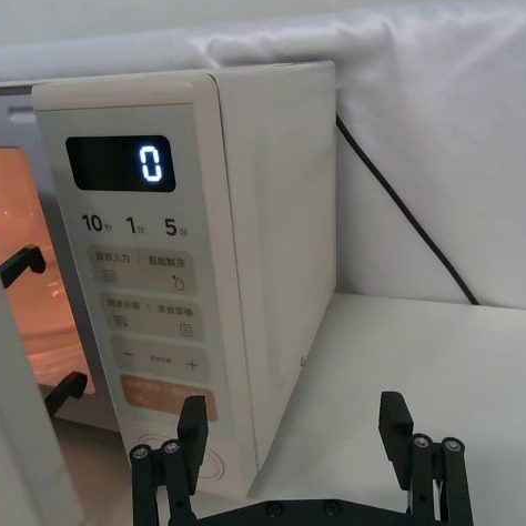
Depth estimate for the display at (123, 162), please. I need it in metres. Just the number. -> 0.189
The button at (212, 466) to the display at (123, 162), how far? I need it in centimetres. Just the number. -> 18.0
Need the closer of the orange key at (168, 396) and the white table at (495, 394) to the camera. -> orange key
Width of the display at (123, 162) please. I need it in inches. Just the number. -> 0.9
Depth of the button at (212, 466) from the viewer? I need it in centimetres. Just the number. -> 25.8
